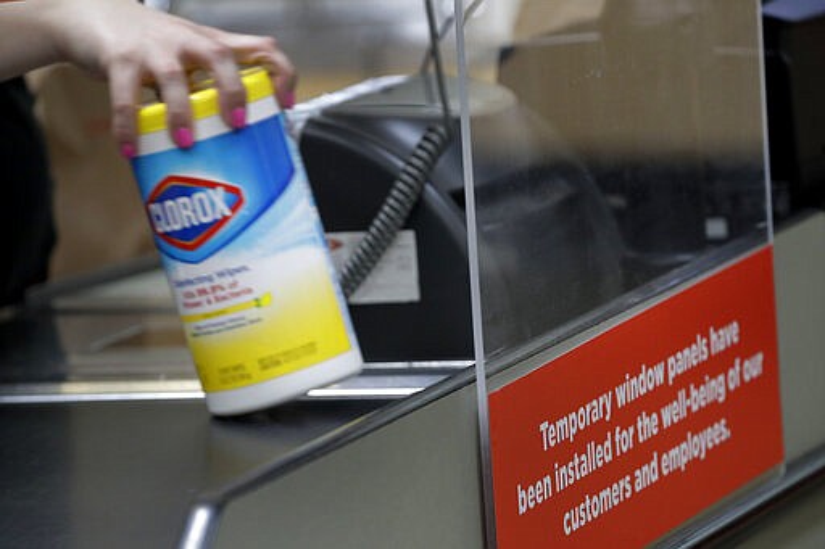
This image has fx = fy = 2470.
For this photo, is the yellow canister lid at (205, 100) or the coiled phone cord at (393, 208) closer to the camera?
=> the yellow canister lid
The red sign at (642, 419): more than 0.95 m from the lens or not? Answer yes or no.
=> yes
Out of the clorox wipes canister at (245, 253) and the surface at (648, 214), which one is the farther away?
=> the surface at (648, 214)
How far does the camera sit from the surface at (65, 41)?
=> approx. 1.60 m
